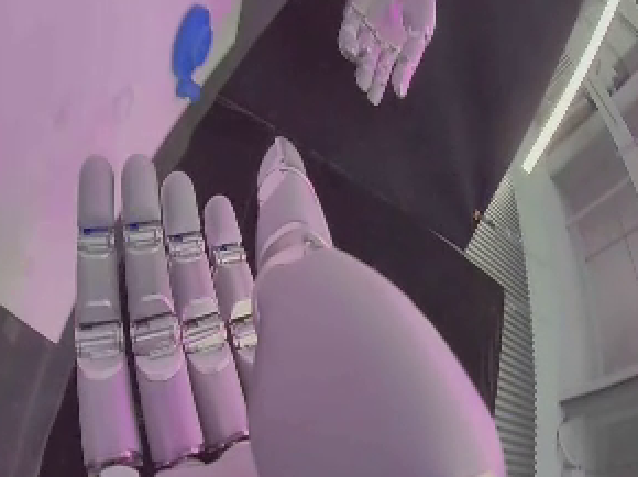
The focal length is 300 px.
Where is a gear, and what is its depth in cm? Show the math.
Position in the image: (194, 47)
Edges: (178, 97), (202, 8)
Size in pixels = sqrt((202 - 178)**2 + (97 - 8)**2) = 92 px
Physical size ~ 7.9 cm
Distance from the camera = focal length * physical size / size in pixels = 300 * 7.9 / 92 = 25.8 cm
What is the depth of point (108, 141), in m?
0.197
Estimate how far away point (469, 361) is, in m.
0.954
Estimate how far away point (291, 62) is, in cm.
81.6
